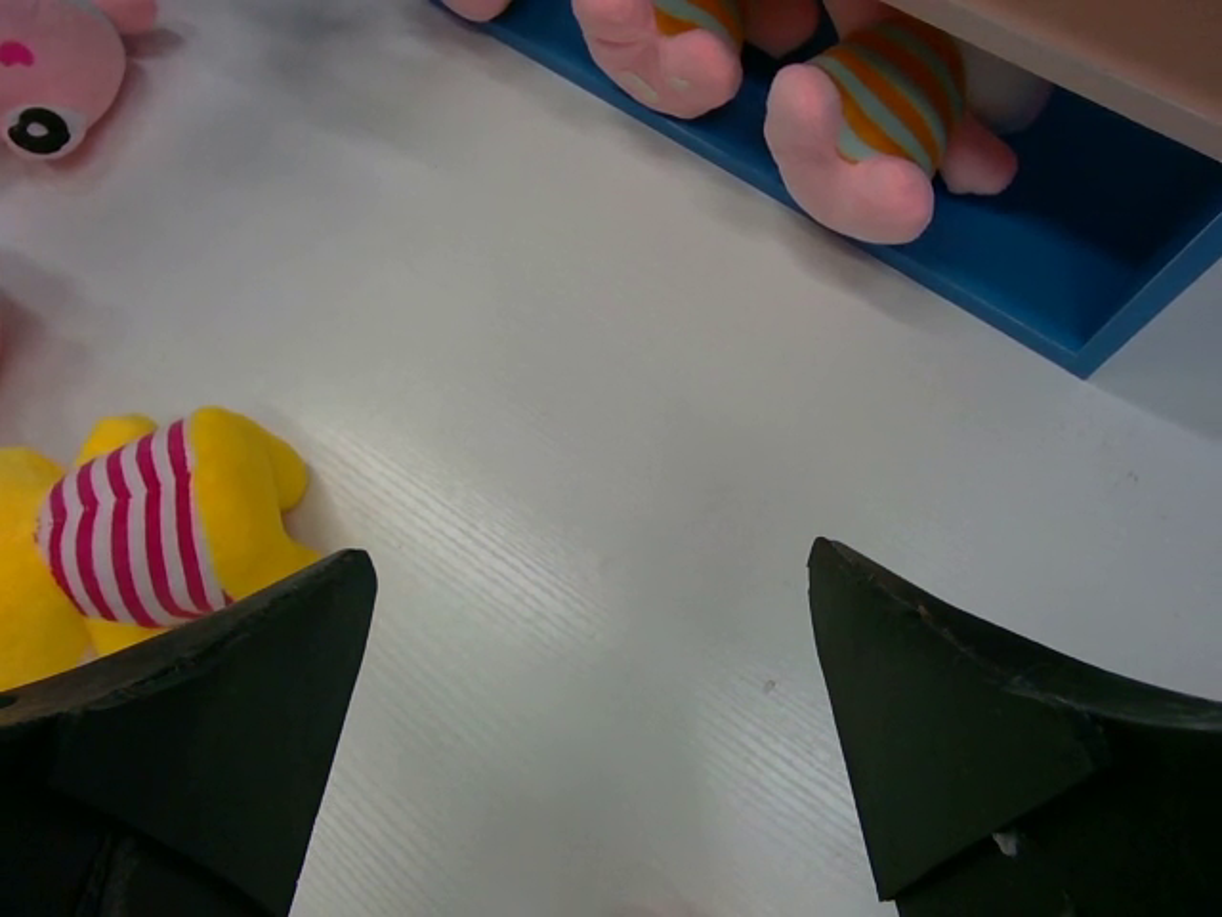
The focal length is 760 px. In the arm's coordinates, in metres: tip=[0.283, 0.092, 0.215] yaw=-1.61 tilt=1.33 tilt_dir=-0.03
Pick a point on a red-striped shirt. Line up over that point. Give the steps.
Red-striped shirt: pixel (121, 530)
Going straight down, the gripper lands at: (623, 705)
Gap right in the picture ≈ -0.183 m
Gap up in the picture ≈ 0.053 m
Picture right, in the arm's axes = (cos(yaw), sin(yaw)) = (cos(-1.61), sin(-1.61)) = (-0.039, -0.999)
Picture up, in the arm's axes = (-sin(yaw), cos(yaw)) = (0.999, -0.039)
Move = gap right × picture right + gap up × picture up = -0.183 × (-0.039, -0.999) + 0.053 × (0.999, -0.039) = (0.060, 0.181) m
Goal = tip + move = (0.283, 0.092) + (0.060, 0.181) = (0.343, 0.273) m
Distance to move = √(0.060² + 0.181²) = 0.191 m
Lined up already (within 0.02 m)? 0.191 ≥ 0.02, so no
